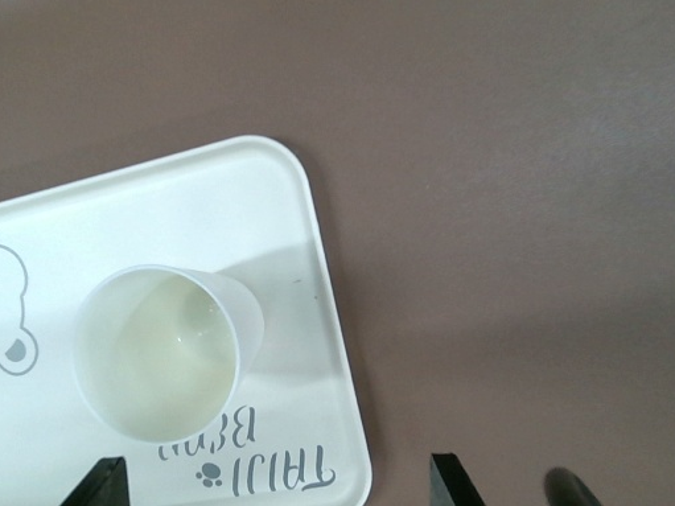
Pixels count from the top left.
Q1. Say the depth of the spot at pixel (x=177, y=300). Roughly is fine.
A1. 28 cm

Q2. Which one is less deep in the scene, the spot at pixel (x=674, y=334) or the spot at pixel (x=33, y=415)?
A2. the spot at pixel (x=674, y=334)

Q3. Using depth, how far is the spot at pixel (x=671, y=192) from the spot at pixel (x=488, y=227)? Roughly is fine.
A3. 9 cm

Q4. Estimate the distance between the camera and the spot at pixel (x=488, y=227). Roughly is fine.
A4. 27 cm

Q5. So is the spot at pixel (x=437, y=440) further from the camera than 57 cm, would you say?
A5. no

Q6. How much distance separates the camera from the spot at pixel (x=251, y=371)? Roughly is fine.
A6. 29 cm

